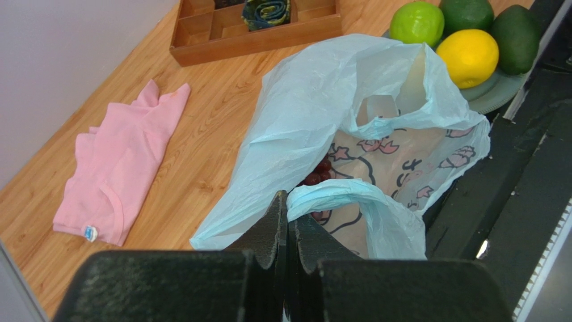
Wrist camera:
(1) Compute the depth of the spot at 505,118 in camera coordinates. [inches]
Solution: Its depth is about 16.1 inches.
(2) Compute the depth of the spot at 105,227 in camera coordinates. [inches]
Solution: Its depth is about 19.3 inches.
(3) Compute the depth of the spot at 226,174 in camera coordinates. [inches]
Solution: Its depth is about 19.5 inches.
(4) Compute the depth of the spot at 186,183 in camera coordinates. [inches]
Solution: Its depth is about 20.0 inches.
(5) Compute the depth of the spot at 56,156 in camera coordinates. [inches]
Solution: Its depth is about 24.5 inches.
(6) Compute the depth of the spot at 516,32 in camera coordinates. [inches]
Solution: Its depth is about 15.1 inches.
